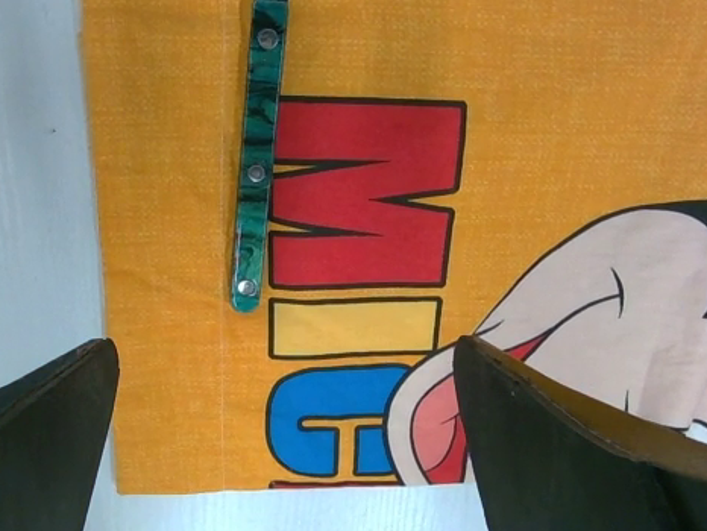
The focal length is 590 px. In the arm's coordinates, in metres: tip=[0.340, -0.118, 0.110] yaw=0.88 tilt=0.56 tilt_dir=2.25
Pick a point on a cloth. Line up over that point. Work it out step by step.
Cloth: pixel (509, 85)
Spot straight below the gripper: (258, 257)
Gap right in the image ≈ 0.095 m
Gap up in the image ≈ 0.063 m
Image right, in the arm's axes = (cos(yaw), sin(yaw)) = (cos(0.88), sin(0.88)) = (0.637, 0.771)
Image up, in the arm's axes = (-sin(yaw), cos(yaw)) = (-0.771, 0.637)
Move = gap right * image right + gap up * image up = 0.095 * (0.637, 0.771) + 0.063 * (-0.771, 0.637) = (0.012, 0.113) m
New position = tip + move = (0.340, -0.118) + (0.012, 0.113) = (0.352, -0.005) m
Length of the move = sqrt(0.012^2 + 0.113^2) = 0.114 m
Lined up already (within 0.02 m)? 0.114 >= 0.02, so no
